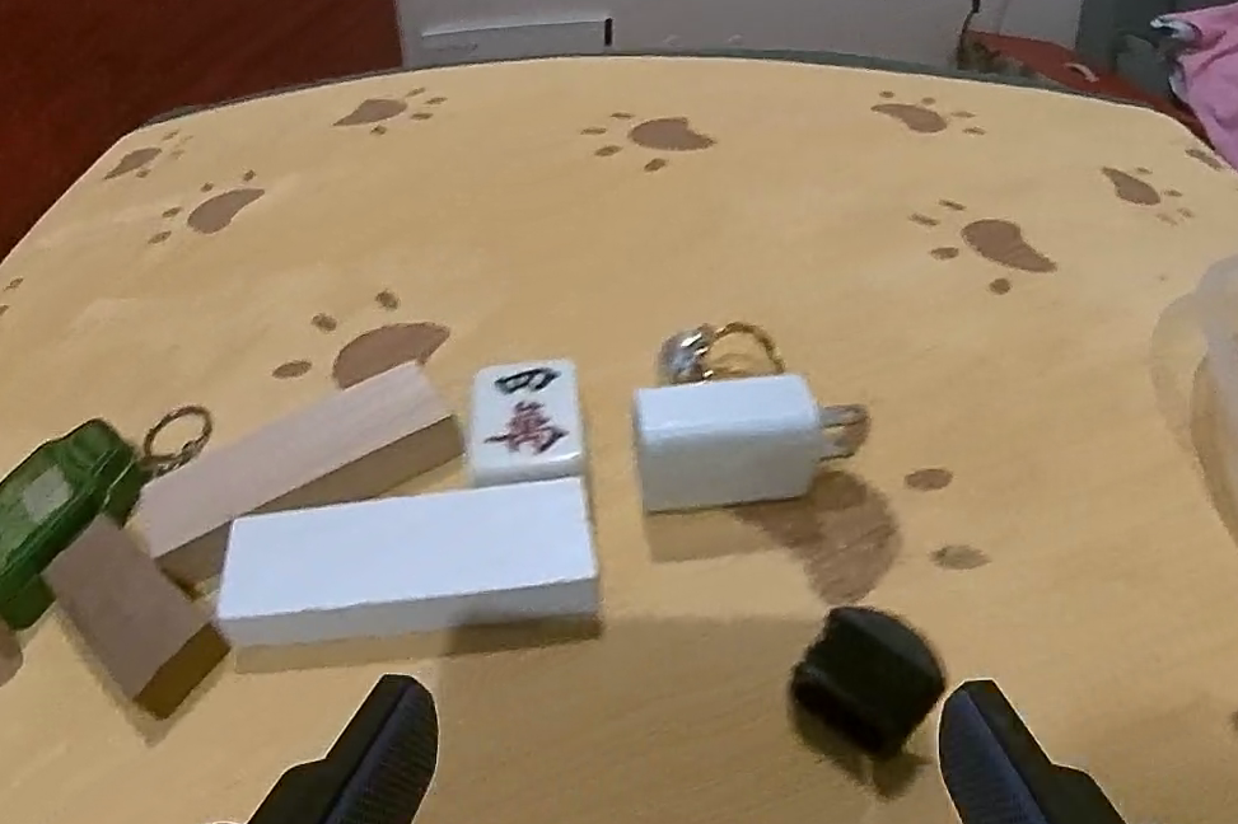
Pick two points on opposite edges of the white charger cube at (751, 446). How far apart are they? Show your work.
Actual size ≈ 3.1 cm
Edges: (744, 377), (757, 501)
Size in pixels = √((757 - 744)² + (501 - 377)²) = 125 px
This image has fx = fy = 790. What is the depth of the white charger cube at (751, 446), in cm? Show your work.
Distance = focal length × actual size / size in pixels = 790 × 3.1 / 125 = 19.6 cm
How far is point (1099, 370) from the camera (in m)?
0.25
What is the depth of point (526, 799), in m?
0.15
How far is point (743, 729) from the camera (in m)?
0.16
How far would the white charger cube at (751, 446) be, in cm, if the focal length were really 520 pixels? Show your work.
Distance = focal length × actual size / size in pixels = 520 × 3.1 / 125 = 12.9 cm
